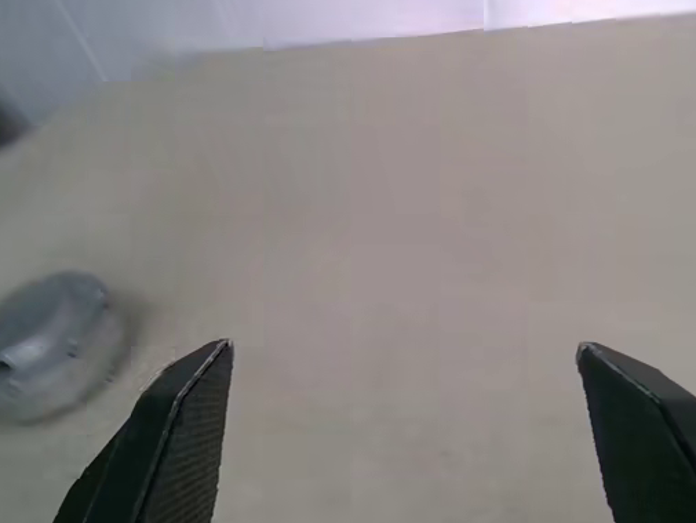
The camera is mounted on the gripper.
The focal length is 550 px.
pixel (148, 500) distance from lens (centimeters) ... 6.4
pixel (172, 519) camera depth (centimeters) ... 7.1
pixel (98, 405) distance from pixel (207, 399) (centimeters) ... 21.0
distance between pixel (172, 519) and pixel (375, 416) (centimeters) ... 15.6
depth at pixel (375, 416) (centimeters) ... 22.1
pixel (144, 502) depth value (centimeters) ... 6.4
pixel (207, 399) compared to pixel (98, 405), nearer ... pixel (207, 399)
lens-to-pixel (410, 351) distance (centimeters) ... 24.4
